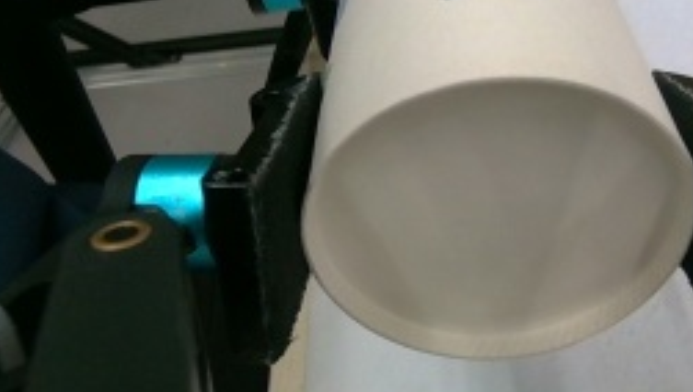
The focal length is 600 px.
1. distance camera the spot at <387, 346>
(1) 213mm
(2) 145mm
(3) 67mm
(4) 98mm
(1) 213mm
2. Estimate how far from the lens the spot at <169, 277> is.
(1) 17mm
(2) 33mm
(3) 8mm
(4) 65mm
(4) 65mm
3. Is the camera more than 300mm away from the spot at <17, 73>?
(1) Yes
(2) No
(1) Yes
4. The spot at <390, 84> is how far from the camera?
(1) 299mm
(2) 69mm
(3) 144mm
(2) 69mm
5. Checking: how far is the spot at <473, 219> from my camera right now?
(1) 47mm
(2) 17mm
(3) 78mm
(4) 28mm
(3) 78mm
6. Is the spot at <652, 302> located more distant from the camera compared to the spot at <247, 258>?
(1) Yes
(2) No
(1) Yes
